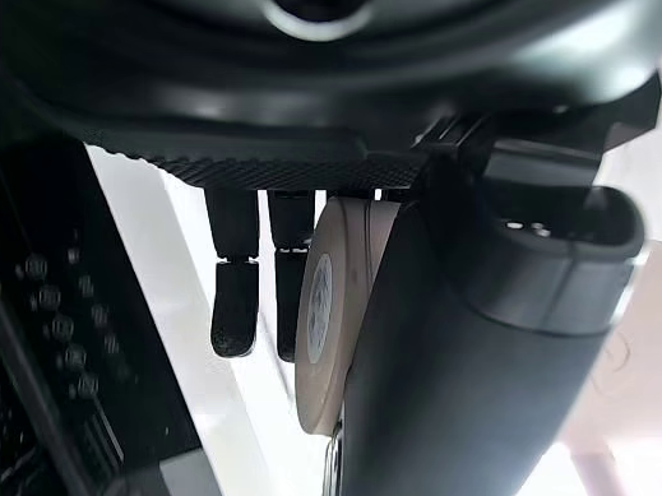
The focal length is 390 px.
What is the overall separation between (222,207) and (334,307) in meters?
0.069

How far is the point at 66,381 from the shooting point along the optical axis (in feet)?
0.977

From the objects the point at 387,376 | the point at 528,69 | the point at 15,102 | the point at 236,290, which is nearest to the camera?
the point at 528,69

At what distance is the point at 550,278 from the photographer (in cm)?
4.8

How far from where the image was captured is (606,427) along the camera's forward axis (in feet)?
0.319

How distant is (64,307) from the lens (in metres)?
0.294

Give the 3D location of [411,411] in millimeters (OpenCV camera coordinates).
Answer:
(13, 27, 64)

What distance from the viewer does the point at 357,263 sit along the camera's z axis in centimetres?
8.5

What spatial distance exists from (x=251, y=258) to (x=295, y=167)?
83 mm

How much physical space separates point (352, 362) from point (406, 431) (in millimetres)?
19

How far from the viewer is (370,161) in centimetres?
7.2

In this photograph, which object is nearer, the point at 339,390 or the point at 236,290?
the point at 339,390

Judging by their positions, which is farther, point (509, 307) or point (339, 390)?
point (339, 390)

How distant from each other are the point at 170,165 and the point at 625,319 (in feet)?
0.372

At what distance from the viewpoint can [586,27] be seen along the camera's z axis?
43mm

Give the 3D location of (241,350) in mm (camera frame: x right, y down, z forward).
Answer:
(-34, 39, 146)

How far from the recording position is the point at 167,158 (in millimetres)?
67
